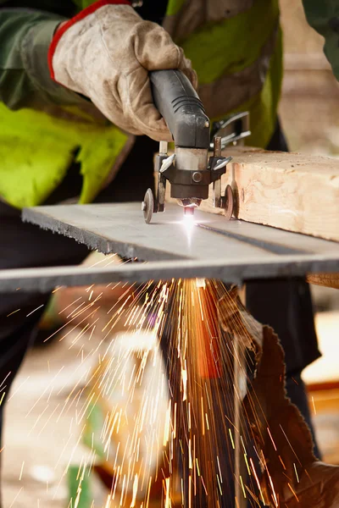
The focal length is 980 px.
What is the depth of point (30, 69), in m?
1.24
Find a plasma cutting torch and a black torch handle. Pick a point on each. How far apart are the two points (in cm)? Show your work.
Plasma cutting torch: pixel (190, 146), depth ~ 98.8 cm
Black torch handle: pixel (180, 108), depth ~ 99.3 cm
Gap in the image plane ~ 4.0 cm
Depth gap = 99.3 - 98.8 = 0.5 cm
Distance = sqrt(gap in the image plane**2 + depth gap**2) = sqrt(4.0**2 + 0.5**2) = 4.0 cm
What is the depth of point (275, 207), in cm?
104.3
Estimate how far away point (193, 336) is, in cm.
129.7
